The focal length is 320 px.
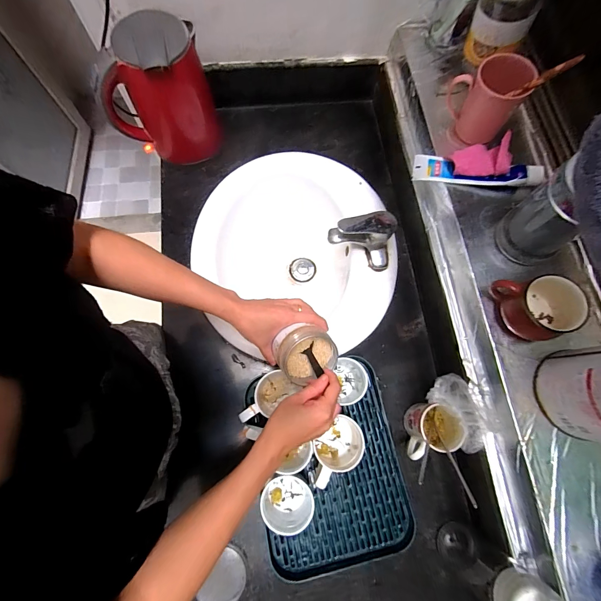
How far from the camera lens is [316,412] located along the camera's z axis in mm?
379

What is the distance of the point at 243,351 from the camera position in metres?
0.625

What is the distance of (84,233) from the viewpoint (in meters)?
0.347

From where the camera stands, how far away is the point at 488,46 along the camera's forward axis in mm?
554

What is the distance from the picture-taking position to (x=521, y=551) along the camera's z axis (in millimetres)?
465

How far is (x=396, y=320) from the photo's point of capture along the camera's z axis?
2.138 feet

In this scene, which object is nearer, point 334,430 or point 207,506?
point 207,506

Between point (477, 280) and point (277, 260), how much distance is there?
0.455 m

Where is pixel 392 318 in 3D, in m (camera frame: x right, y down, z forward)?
(0.191, 0.036, 0.652)

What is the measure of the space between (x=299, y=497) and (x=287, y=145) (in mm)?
737

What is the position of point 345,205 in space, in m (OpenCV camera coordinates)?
(0.108, -0.227, 0.754)

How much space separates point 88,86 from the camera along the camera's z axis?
151.4cm

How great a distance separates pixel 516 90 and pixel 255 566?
87.5cm

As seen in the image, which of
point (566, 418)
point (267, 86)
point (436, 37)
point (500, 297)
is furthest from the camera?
point (267, 86)

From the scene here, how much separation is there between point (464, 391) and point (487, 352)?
0.236ft

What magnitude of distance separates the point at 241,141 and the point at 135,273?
1.625 ft

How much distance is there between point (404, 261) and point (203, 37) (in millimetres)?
621

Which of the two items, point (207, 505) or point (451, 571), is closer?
point (207, 505)

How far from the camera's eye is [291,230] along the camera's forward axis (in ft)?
2.586

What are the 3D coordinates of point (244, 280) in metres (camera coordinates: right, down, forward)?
(-0.136, -0.049, 0.766)

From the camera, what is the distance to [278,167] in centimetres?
73.5

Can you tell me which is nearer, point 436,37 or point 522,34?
point 522,34

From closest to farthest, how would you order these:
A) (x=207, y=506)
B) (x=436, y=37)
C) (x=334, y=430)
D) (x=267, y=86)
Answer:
1. (x=207, y=506)
2. (x=334, y=430)
3. (x=436, y=37)
4. (x=267, y=86)
